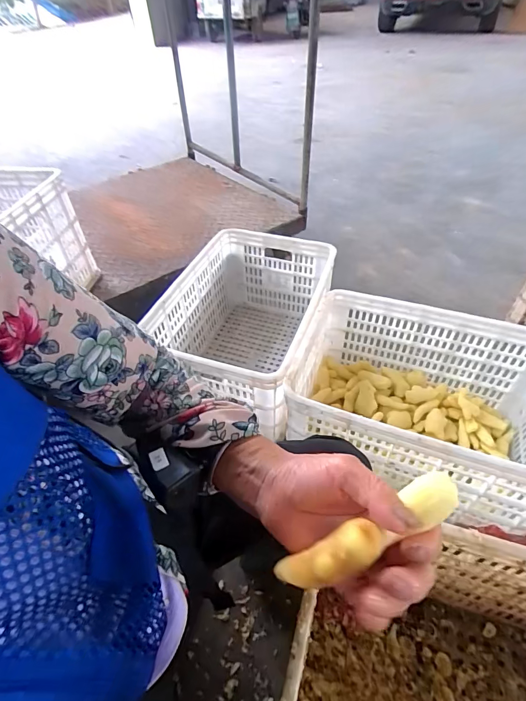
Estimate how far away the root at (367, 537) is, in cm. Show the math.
Endpoints: (288, 584), (455, 484)
Physical size ≈ 12.2 cm
Size in pixels = √((455 − 288)² + (584 − 484)²) = 195 px
Focal length ≈ 370 px
Distance from the camera = focal length × physical size ÷ size in pixels = 370 × 12.2 ÷ 195 = 23.1 cm
